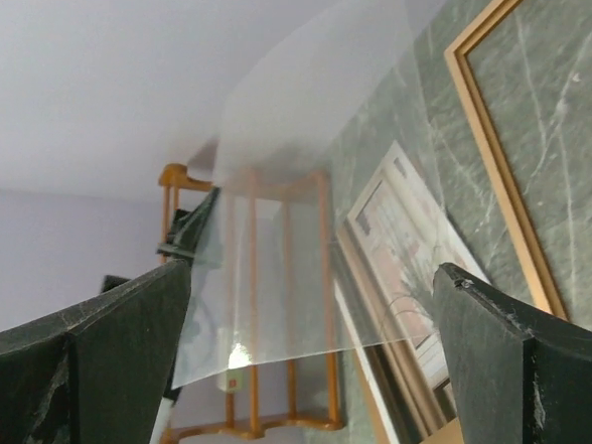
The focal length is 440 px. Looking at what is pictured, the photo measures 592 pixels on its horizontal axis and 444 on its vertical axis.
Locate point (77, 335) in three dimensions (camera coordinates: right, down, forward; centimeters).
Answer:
(-4.2, 2.2, 8.7)

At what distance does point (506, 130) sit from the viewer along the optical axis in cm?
52.6

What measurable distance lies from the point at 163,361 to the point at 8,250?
2.966 ft

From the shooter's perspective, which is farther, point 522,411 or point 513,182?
point 513,182

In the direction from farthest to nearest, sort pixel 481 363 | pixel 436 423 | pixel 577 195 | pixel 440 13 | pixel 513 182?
pixel 440 13 > pixel 436 423 > pixel 513 182 > pixel 577 195 > pixel 481 363

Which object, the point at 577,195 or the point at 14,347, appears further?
the point at 577,195

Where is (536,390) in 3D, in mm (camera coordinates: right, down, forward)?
(42, 29, 73)

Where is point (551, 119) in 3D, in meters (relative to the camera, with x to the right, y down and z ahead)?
(0.290, -0.117, 0.473)

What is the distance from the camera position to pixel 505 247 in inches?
20.25

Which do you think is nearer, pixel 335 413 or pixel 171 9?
pixel 171 9

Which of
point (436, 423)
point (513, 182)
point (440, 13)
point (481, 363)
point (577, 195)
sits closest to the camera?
point (481, 363)

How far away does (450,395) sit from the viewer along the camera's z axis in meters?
0.566

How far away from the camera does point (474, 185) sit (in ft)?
1.853

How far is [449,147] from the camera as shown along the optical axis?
0.610 meters

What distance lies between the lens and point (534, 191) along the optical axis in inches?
19.15

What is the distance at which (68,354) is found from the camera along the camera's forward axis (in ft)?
0.274

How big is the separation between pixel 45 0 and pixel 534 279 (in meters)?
0.696

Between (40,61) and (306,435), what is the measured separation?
32.24 inches

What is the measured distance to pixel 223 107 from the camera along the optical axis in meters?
0.794

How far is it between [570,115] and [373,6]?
36.7 centimetres

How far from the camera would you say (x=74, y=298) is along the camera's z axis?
0.879m
